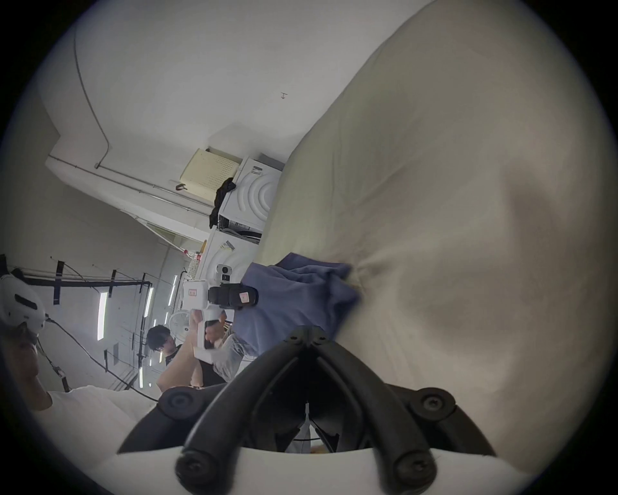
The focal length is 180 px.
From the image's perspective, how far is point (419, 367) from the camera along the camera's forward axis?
0.105 meters

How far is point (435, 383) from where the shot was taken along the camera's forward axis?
0.086 metres

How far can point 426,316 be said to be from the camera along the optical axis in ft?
0.389

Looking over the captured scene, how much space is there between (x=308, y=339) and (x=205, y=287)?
33.3 cm

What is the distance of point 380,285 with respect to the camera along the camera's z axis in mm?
176

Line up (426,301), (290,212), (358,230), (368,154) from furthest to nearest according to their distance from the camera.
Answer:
(290,212) > (368,154) > (358,230) > (426,301)

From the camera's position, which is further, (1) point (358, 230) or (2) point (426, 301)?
(1) point (358, 230)

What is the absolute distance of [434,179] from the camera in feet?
0.474

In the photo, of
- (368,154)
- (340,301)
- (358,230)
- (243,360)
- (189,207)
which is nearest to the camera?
(340,301)

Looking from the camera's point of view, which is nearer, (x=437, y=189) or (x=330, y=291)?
(x=437, y=189)

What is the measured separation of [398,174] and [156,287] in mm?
6454

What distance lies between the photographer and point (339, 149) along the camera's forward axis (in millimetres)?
404

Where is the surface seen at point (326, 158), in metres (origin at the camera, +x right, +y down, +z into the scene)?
(0.049, -0.246, 0.467)

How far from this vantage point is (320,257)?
1.045 ft

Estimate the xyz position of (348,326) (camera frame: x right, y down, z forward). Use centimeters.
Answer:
(4.6, 9.2, 19.8)

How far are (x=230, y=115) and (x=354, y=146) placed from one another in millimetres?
1249

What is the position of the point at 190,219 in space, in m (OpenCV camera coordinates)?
(-1.362, -0.320, 1.797)

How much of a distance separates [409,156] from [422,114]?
0.241 feet

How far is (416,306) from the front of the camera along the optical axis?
0.427 feet

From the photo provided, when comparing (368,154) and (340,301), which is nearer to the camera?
(340,301)

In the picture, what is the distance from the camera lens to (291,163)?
1.036 meters

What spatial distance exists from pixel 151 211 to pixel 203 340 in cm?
213.8

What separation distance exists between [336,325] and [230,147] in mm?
1714
